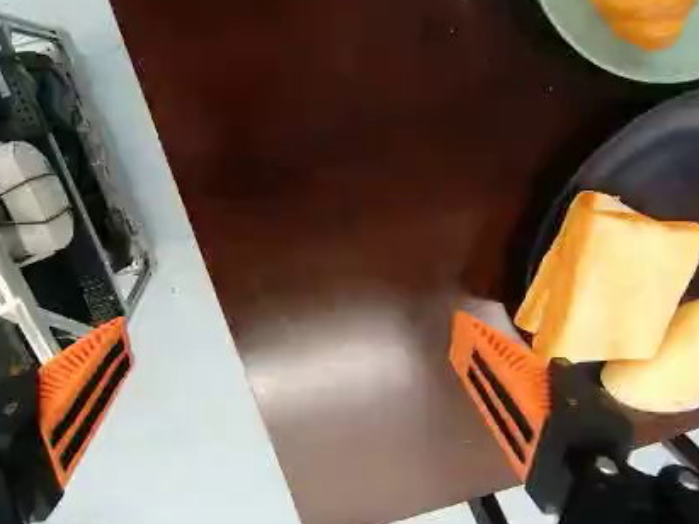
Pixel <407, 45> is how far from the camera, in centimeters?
roughly 25.4 cm

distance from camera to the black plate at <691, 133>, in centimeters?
roughly 32.7 cm

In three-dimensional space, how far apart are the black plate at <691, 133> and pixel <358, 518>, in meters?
roughly 0.433 m

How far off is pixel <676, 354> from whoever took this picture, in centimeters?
roughly 35.1 cm

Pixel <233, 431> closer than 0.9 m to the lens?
no

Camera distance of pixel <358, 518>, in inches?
roughly 16.2 in

